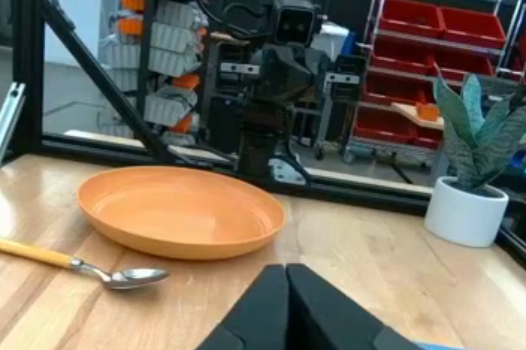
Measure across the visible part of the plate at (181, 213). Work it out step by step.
Actual size ≈ 23.0 cm
Opposite edges: (80, 203), (282, 223)
Size in the image = sqrt((282 - 80)^2 + (223 - 203)^2) = 203 px
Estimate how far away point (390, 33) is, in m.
3.564
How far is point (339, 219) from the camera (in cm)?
67.2
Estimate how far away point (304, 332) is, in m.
0.082
